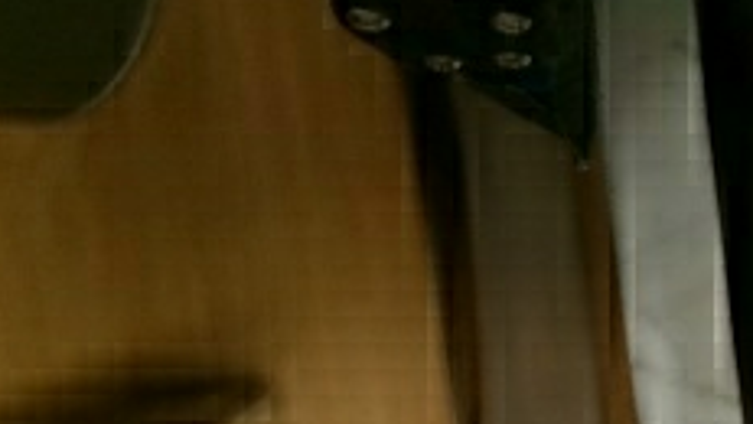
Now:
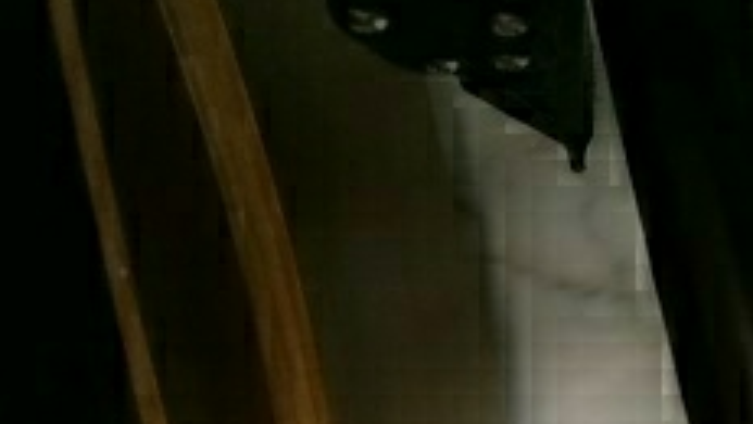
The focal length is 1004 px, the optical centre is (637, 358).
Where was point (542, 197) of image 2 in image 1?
out of view
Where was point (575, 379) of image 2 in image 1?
out of view
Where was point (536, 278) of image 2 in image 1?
out of view
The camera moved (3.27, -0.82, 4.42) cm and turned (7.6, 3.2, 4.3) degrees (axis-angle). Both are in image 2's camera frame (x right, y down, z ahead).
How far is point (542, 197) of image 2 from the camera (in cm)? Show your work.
Match in image 1: out of view, so can't triangulate
Depth by eye ≈ 21.1 cm
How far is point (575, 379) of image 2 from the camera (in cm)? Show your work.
Match in image 1: out of view, so can't triangulate
Depth by eye ≈ 21.1 cm
